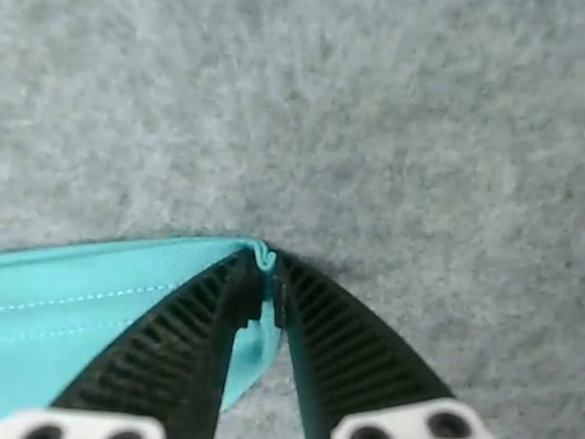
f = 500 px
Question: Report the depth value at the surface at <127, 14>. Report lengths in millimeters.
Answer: 99

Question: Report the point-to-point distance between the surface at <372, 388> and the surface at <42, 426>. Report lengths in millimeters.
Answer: 52

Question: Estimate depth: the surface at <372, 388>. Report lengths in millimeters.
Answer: 88

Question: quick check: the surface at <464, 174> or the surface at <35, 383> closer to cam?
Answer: surface at <464, 174>

